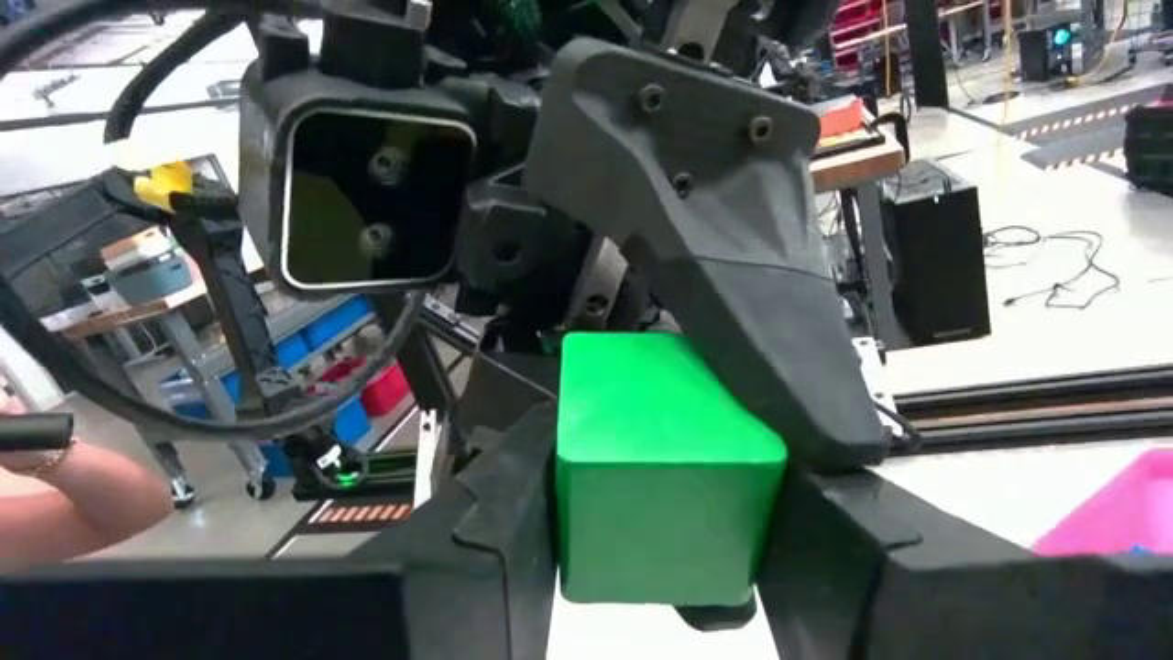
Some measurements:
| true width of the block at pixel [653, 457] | 3.0cm. |
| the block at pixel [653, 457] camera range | 7.8cm. |
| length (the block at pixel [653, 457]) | 4.3cm. |
